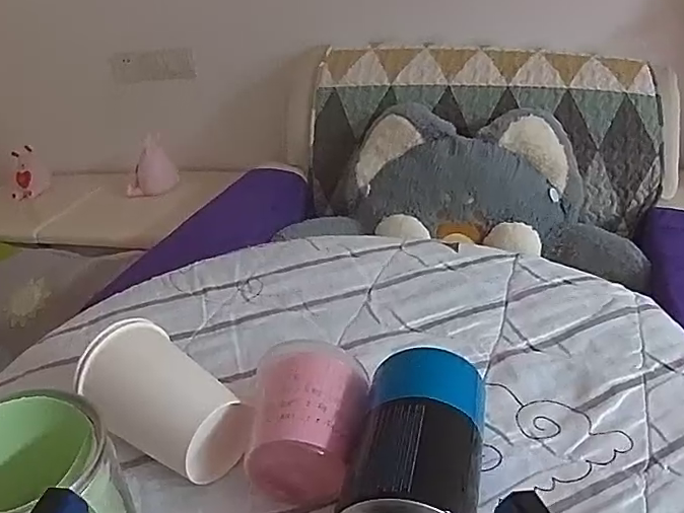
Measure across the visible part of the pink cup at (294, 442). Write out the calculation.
Real size ~ 9.0 cm
Opposite edges: (275, 500), (328, 343)
Apparent size = sqrt((328 - 275)**2 + (500 - 343)**2) = 166 px
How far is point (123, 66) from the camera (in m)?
1.50
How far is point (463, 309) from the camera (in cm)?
47.0
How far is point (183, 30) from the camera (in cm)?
138.0
